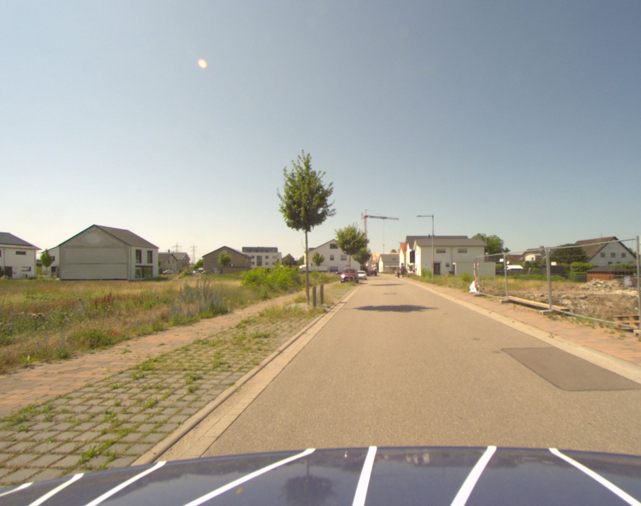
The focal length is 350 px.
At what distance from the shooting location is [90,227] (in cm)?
6710

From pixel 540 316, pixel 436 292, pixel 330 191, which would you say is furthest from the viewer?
pixel 436 292

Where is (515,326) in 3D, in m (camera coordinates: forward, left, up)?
(8.49, -5.14, -1.91)

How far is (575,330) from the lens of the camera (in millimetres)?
7638

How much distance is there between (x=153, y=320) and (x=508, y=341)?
9.05 metres

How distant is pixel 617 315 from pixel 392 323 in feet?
46.7

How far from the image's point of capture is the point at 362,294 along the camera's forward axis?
21.9 meters

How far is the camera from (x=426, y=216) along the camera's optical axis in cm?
3254

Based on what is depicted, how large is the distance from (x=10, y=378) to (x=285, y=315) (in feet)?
23.2

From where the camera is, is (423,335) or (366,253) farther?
(366,253)

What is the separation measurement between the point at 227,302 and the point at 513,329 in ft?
32.8

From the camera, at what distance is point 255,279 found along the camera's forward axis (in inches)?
839

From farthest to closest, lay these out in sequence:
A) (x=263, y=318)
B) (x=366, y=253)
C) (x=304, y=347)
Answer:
(x=366, y=253) > (x=263, y=318) > (x=304, y=347)

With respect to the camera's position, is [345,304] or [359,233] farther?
[359,233]

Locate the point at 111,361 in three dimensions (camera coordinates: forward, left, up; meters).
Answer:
(6.82, 3.64, -1.94)

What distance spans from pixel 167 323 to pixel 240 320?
7.66ft

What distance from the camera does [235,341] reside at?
828 centimetres

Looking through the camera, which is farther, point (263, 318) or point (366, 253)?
point (366, 253)

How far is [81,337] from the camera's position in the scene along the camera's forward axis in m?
7.67

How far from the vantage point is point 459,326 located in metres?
9.09

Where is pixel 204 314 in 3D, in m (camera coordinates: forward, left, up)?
(11.05, 3.34, -1.84)

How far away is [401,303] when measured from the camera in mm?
15599

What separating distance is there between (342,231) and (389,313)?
2134 cm
